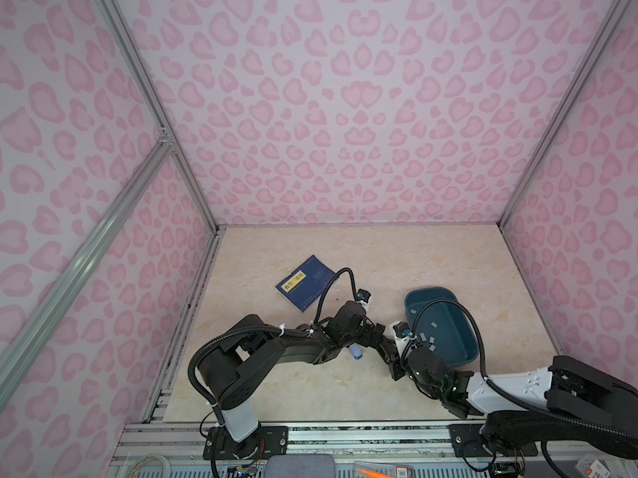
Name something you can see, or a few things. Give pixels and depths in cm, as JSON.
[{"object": "aluminium diagonal frame bar", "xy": [103, 235], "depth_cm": 67.3}]
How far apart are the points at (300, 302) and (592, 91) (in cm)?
103.0
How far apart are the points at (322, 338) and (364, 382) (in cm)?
26.8
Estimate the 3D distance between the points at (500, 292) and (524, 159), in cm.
46.8
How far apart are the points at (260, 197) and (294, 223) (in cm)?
17.8
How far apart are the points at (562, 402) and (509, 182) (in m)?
0.88
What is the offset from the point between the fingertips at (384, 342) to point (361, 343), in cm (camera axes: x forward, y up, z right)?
-2.7, 0.7, -6.7
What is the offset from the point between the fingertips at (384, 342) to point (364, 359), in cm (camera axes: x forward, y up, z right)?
3.4, -5.9, -5.6
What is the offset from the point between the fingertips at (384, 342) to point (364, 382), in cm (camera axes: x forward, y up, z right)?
-0.8, -10.8, -5.9
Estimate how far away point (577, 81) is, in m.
0.83
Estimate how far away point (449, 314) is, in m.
0.96
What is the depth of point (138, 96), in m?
0.84
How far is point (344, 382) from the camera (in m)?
0.84
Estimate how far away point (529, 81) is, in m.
0.86
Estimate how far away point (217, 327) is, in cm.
95.6
